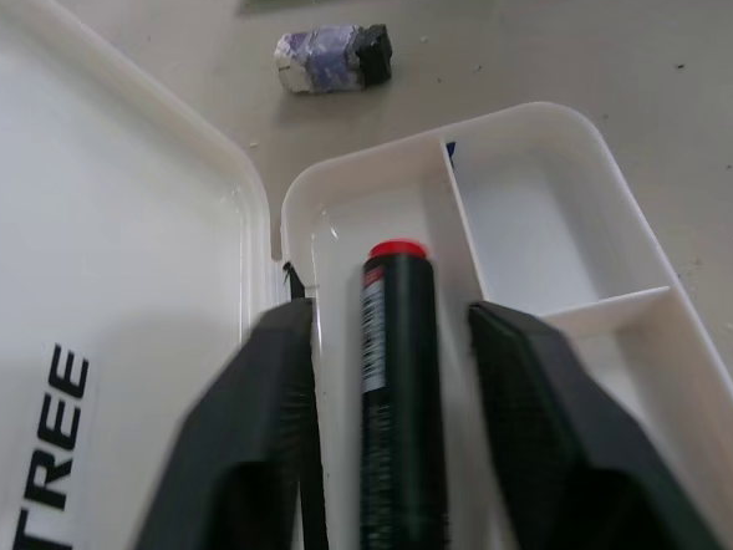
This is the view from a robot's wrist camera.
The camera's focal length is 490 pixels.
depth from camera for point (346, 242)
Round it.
It's roughly 15 centimeters from the lens.
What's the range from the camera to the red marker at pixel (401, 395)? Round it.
It's 11 centimeters away.
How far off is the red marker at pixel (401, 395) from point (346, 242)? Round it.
Estimated: 6 centimeters.
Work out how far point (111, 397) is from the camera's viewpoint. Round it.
Maybe 10 centimeters.
